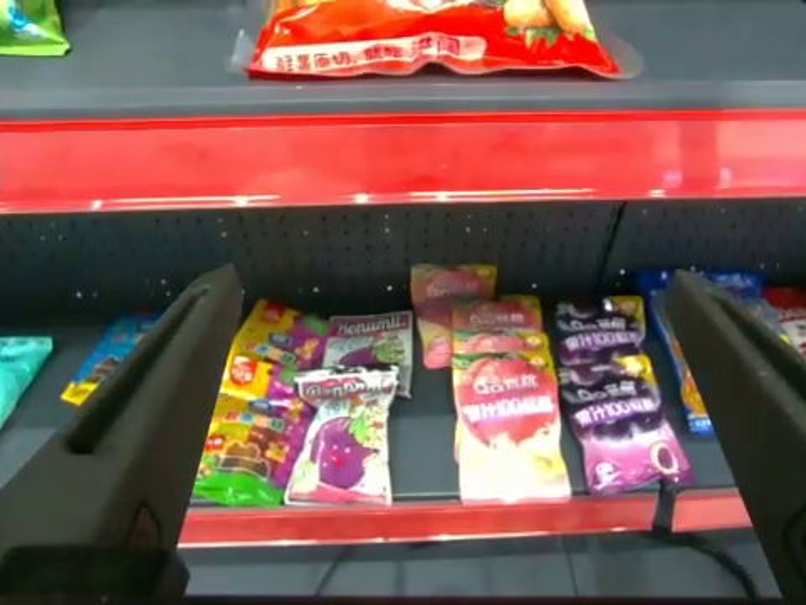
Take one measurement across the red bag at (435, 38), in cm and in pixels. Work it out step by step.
Real size ≈ 16.1 cm
Edges: (259, 38), (596, 38)
Size in pixels = 596 - 259 = 337 px
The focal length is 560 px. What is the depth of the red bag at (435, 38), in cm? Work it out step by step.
Distance from the camera = focal length * real size / size in pixels = 560 * 16.1 / 337 = 26.8 cm
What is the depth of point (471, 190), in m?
0.25
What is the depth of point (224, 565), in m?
0.85
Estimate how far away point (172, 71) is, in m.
0.27
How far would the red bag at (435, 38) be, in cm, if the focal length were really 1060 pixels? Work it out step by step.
Distance from the camera = focal length * real size / size in pixels = 1060 * 16.1 / 337 = 50.6 cm
